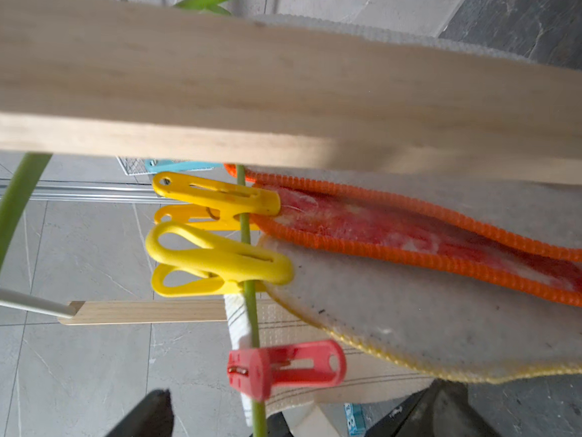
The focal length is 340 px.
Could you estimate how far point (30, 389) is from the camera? 71.0cm
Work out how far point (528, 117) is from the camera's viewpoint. 8.0cm
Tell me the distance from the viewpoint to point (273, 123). 6.7cm
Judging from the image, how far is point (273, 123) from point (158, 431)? 7.7cm
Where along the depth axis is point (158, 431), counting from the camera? 8.7cm
